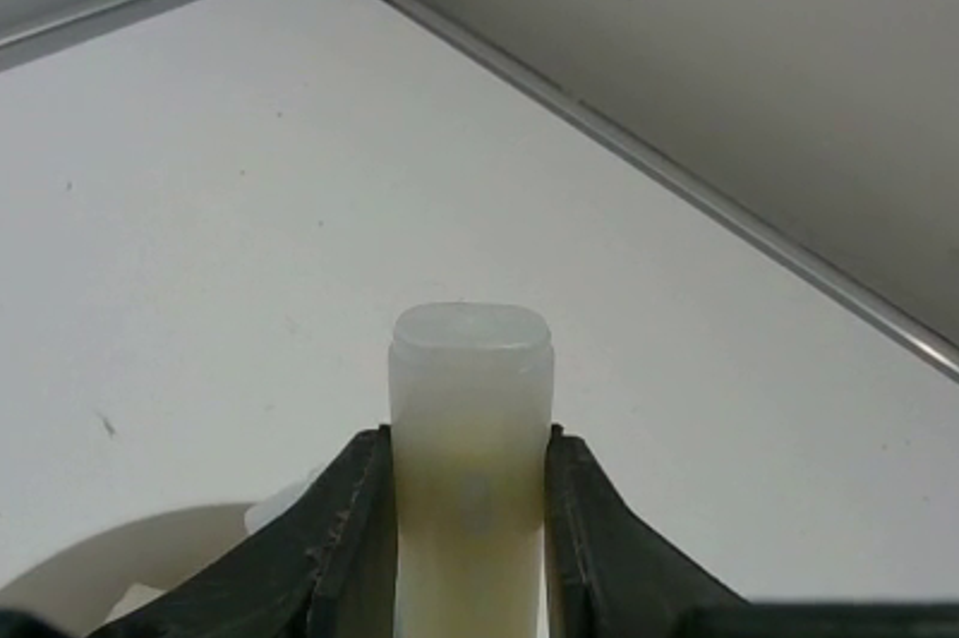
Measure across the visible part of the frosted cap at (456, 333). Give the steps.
Actual size ≈ 2.4 cm
Opposite edges: (394, 333), (550, 333)
Apparent size = 550 − 394 = 156 px
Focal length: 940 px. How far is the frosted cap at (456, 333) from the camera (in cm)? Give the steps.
Distance from the camera = focal length × actual size ÷ apparent size = 940 × 2.4 ÷ 156 = 14.5 cm
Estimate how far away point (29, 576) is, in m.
0.203
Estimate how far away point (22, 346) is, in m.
0.352
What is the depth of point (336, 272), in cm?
39.6
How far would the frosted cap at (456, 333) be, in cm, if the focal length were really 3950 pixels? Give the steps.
Distance from the camera = focal length × actual size ÷ apparent size = 3950 × 2.4 ÷ 156 = 60.8 cm
